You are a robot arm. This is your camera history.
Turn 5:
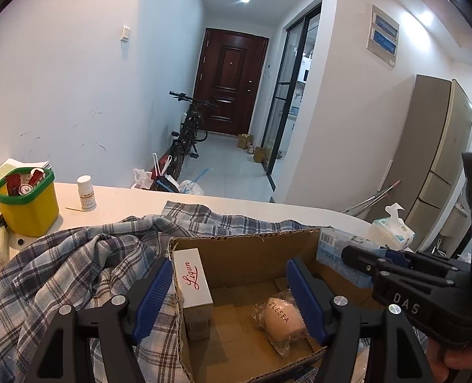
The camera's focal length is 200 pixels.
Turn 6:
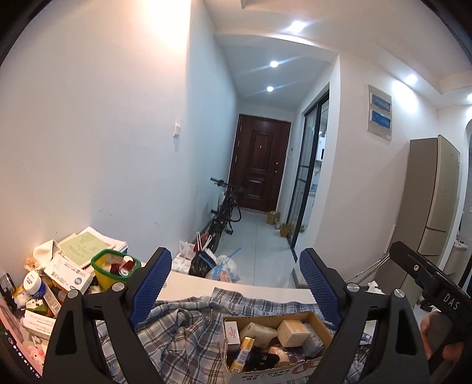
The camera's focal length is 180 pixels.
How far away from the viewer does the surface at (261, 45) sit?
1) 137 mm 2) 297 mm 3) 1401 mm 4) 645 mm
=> 3)
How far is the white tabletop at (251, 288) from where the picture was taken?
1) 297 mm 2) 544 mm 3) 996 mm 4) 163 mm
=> 2)
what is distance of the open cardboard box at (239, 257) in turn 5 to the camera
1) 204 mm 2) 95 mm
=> 1)
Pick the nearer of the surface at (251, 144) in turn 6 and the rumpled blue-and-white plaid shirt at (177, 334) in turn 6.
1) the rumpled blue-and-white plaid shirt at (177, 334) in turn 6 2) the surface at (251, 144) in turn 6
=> 1)
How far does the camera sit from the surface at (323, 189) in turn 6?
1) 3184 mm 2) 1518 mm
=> 2)
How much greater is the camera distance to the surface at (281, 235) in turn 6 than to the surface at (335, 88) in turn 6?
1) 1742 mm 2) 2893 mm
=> 1)
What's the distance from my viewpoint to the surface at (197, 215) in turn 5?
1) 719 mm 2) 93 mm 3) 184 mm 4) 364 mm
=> 4)
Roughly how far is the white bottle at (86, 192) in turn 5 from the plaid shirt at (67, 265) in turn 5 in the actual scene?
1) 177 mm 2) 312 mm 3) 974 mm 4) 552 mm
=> 1)
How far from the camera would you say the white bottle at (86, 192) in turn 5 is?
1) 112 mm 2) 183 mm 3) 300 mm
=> 3)
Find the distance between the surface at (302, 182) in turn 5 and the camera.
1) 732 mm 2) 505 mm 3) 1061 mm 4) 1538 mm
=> 4)
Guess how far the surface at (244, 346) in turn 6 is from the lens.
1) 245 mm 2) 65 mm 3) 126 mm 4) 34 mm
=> 1)
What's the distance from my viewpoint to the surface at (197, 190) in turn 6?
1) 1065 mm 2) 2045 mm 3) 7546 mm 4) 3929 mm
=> 2)
